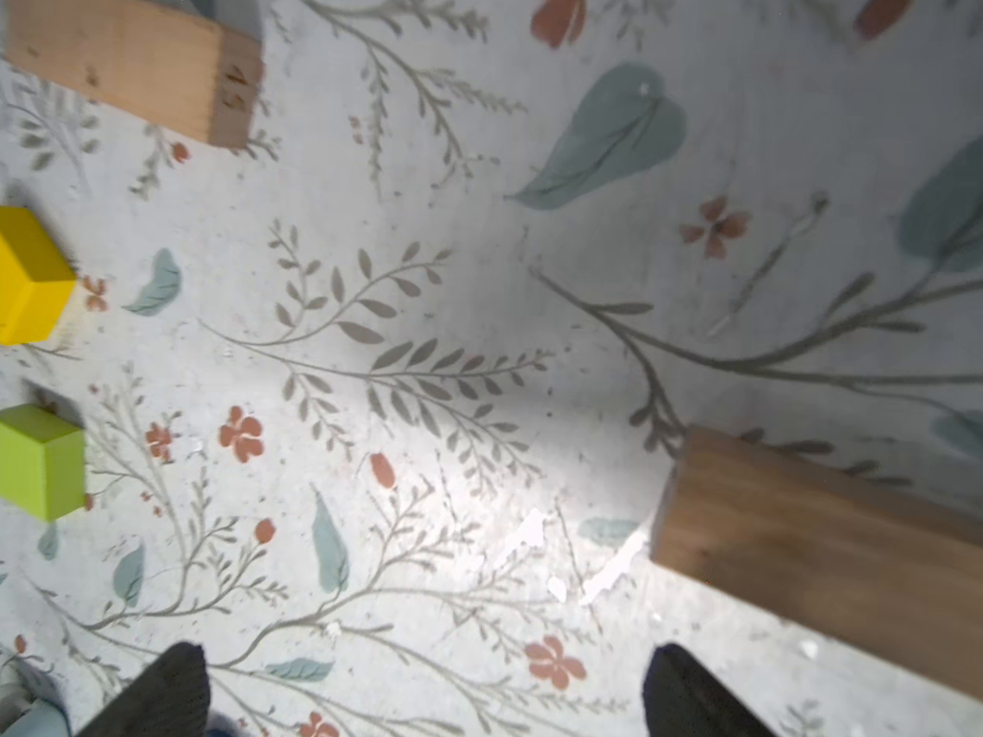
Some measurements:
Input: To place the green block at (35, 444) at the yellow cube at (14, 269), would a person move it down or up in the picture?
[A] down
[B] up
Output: [B]
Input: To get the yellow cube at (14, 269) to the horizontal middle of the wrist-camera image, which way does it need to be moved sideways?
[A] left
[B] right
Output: [B]
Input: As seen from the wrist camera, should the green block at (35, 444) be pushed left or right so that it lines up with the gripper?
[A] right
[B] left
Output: [A]
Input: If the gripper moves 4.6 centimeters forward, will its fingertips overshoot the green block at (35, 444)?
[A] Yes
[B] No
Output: [B]
